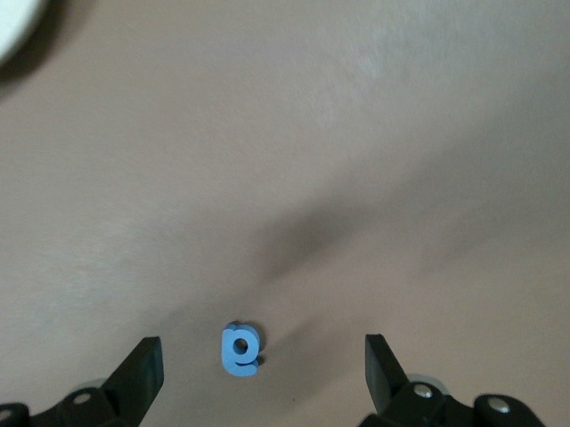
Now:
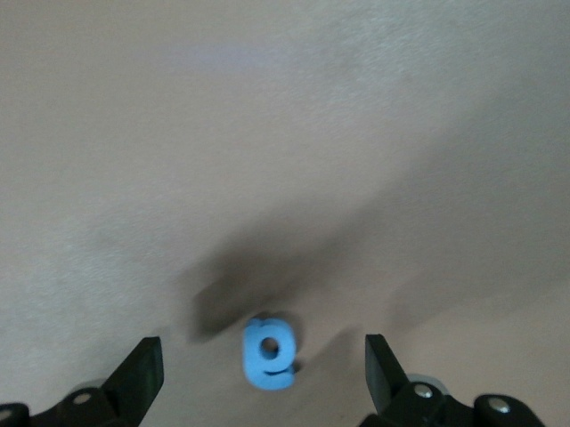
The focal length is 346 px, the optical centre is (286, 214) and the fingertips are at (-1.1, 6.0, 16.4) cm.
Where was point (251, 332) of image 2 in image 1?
[228, 333]
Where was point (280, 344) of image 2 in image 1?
[249, 344]
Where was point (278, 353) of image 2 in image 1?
[247, 350]
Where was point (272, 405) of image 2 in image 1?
[240, 387]
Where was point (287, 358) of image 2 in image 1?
[253, 354]
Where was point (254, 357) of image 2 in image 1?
[229, 351]
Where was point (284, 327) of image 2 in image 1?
[252, 332]
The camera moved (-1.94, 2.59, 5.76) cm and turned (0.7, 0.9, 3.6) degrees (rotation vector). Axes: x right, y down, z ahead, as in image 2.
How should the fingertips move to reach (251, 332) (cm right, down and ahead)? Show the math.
In image 1: (228, 333)
Lens distortion: small
Corrected for the turn = (228, 333) rotated by (-0.7, -0.9, -3.6) degrees = (230, 342)
Shift in x = 230 - 251 = -21 px
Pixels from centre = 230 - 286 = -56 px
Depth = (focal length × move right - pixels from centre × move ahead) / shift = (346 × (-1.94) - (-56) × 5.76) / (-21) = (-671.24 - (-322.56)) / (-21) = -348.68 / (-21) = 16.6 cm
Right of the camera = (x - centre x) × depth / focal length = (251 - 286) × 16.6 / 346 = -1.7 cm
Down from the camera = (y - centre y) × depth / focal length = (332 - 214) × 16.6 / 346 = 5.7 cm
Offset = (right, down, depth) - fingertips = (-1.7, 5.7, 16.6) - (-1.1, 6.0, 16.4) = (-0.6, -0.3, 0.2) cm
If I closed now, would that point be between the fingertips? yes
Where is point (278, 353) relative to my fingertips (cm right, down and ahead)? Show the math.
In image 1: (247, 350)
Lens distortion: small
Corrected for the turn = (247, 350) rotated by (-0.7, -0.9, -3.6) degrees = (250, 358)
Shift in x = 250 - 278 = -28 px
Pixels from centre = 250 - 286 = -36 px
Depth = (focal length × move right - pixels from centre × move ahead) / shift = (346 × (-1.94) - (-36) × 5.76) / (-28) = (-671.24 - (-207.36)) / (-28) = -463.88 / (-28) = 16.6 cm
Right of the camera = (x - centre x) × depth / focal length = (278 - 286) × 16.6 / 346 = -0.4 cm
Down from the camera = (y - centre y) × depth / focal length = (353 - 214) × 16.6 / 346 = 6.7 cm
Offset = (right, down, depth) - fingertips = (-0.4, 6.7, 16.6) - (-1.1, 6.0, 16.4) = (0.7, 0.7, 0.2) cm
If I closed now, would that point be between the fingertips? yes
